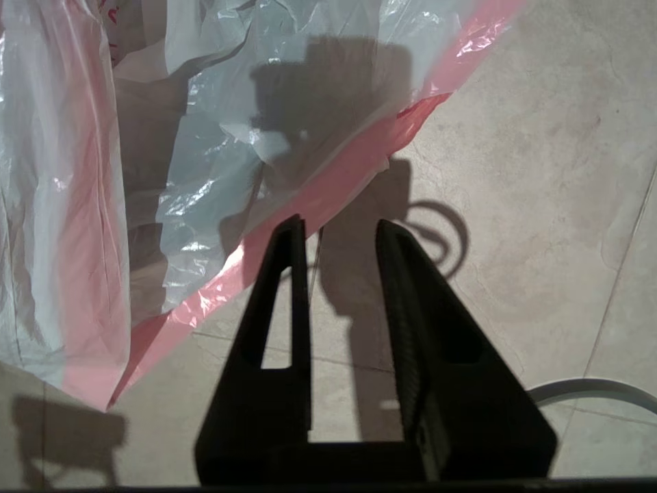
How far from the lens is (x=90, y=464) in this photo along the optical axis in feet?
1.790

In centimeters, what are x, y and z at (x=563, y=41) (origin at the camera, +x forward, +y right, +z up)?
(41.8, 21.9, 19.1)

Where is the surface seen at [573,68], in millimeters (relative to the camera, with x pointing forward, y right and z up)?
(422, 230, 168)

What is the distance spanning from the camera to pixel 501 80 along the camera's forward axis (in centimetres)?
42.7

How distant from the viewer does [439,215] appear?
45.6 centimetres

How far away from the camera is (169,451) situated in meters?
0.532

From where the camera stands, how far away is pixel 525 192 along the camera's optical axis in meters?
0.447

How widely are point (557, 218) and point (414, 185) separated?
14.6 centimetres

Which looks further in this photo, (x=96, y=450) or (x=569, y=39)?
(x=96, y=450)

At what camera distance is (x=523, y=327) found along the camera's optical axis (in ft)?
1.558

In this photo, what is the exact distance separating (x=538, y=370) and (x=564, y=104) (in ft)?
0.902

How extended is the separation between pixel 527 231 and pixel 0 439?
693 mm

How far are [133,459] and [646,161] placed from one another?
2.175 ft

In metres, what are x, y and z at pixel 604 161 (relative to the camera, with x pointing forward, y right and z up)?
(0.437, 0.267, 0.083)

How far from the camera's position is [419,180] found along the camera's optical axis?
0.451 m

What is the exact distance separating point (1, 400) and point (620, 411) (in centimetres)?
74.0

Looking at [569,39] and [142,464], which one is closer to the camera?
[569,39]

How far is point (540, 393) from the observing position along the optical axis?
49.0cm

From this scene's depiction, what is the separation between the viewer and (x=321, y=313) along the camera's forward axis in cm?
48.4

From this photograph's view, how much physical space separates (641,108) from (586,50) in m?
0.077
